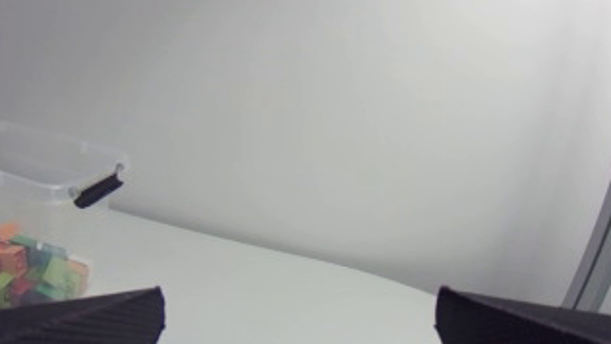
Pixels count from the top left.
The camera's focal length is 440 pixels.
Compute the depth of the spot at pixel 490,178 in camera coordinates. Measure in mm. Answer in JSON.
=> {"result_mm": 804}
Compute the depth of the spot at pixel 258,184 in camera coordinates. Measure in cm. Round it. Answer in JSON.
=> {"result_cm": 79}
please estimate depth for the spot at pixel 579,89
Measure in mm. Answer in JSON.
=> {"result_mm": 767}
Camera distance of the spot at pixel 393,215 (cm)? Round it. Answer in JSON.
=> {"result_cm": 81}
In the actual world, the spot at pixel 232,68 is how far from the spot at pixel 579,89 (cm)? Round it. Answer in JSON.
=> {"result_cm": 69}
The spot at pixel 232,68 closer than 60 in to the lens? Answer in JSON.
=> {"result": true}
